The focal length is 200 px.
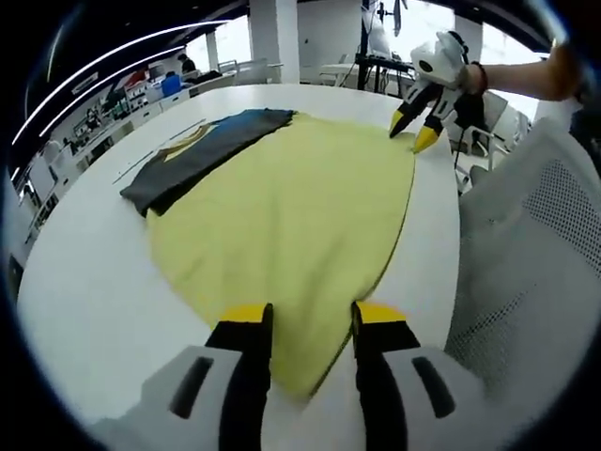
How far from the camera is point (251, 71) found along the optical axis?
6.943 feet

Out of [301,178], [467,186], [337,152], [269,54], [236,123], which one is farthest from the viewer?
[269,54]

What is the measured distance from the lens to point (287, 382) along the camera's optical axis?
85mm

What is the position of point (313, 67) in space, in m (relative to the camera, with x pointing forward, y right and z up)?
(3.959, 0.092, 3.922)

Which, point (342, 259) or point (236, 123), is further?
point (236, 123)

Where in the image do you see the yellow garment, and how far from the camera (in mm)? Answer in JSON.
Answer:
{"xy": [291, 207], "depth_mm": 178}

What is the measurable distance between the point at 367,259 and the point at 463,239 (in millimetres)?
112

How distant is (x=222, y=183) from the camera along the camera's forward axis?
20.7 cm

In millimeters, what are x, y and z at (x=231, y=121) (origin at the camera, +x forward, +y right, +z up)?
(349, -160, 203)

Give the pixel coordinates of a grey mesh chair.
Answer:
[526, 243]

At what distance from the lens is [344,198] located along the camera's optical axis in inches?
7.24

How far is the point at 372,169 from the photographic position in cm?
21.7

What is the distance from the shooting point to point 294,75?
12.312ft

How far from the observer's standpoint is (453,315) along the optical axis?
0.107 metres

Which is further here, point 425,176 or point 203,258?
point 425,176

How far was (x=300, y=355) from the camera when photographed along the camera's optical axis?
97mm

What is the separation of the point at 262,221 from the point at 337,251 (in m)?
0.069

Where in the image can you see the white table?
(85, 283)

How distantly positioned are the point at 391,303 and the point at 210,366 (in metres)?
0.113

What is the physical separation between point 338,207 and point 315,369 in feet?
0.434
